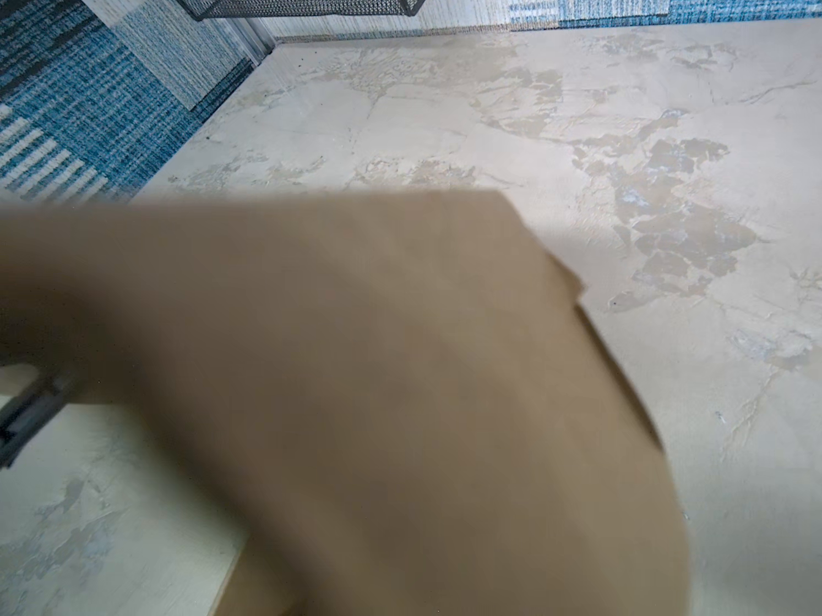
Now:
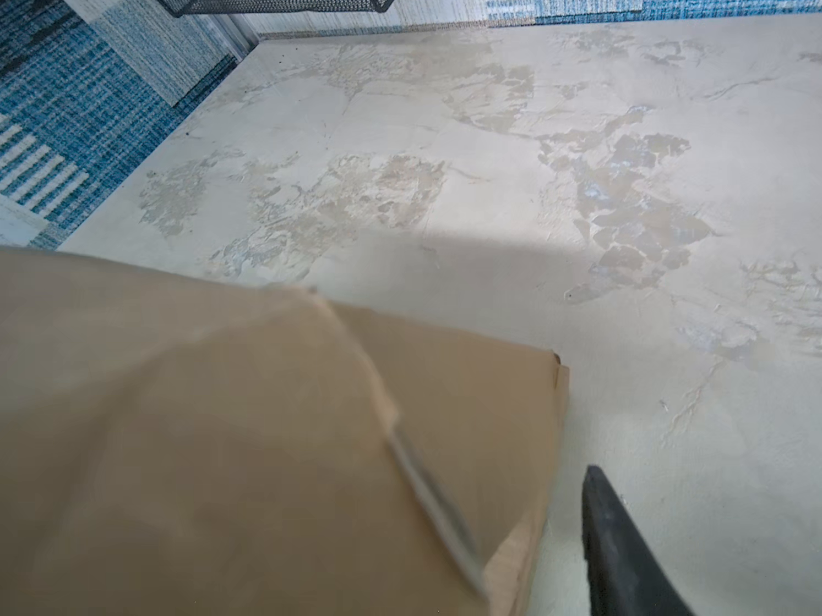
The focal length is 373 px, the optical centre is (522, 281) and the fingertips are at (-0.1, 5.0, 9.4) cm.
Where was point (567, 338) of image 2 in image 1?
[615, 347]
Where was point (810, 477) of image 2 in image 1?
out of view
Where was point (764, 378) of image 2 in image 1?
out of view
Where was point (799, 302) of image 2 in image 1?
out of view
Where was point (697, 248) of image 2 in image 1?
[744, 255]
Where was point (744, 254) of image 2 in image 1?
[793, 261]
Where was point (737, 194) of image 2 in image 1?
[781, 200]
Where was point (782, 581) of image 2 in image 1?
out of view
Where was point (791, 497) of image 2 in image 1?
out of view
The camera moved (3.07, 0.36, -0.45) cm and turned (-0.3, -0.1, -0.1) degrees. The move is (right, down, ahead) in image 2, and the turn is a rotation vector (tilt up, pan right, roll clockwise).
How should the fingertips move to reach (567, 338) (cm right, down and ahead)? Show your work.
Match in image 1: (615, 347)
Lens distortion: small
With the camera's turn undone = (615, 347) rotated by (0.3, 0.1, 0.1) degrees = (615, 345)
Shift in x = 615 - 567 = 48 px
Pixels from centre = 615 - 522 = 93 px
Depth = (focal length × move right - pixels from centre × move ahead) / shift = (373 × 3.07 - 93 × (-0.45)) / 48 = (1145.11 - (-41.85)) / 48 = 1186.96 / 48 = 24.7 cm
Right of the camera ≈ 3.0 cm
Down from the camera ≈ 3.6 cm
Offset = (right, down, depth) - fingertips = (3.0, 3.6, 24.7) - (-0.1, 5.0, 9.4) = (3.1, -1.4, 15.3) cm
Between the fingers? no
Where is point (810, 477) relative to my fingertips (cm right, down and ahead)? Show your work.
Match in image 1: out of view, so can't triangulate
Depth ≈ 18.8 cm
Right of the camera ≈ 14.6 cm
Down from the camera ≈ 9.3 cm
Offset = (right, down, depth) - fingertips = (14.6, 9.3, 18.8) - (-0.1, 5.0, 9.4) = (14.7, 4.3, 9.4) cm
Between the fingers? no
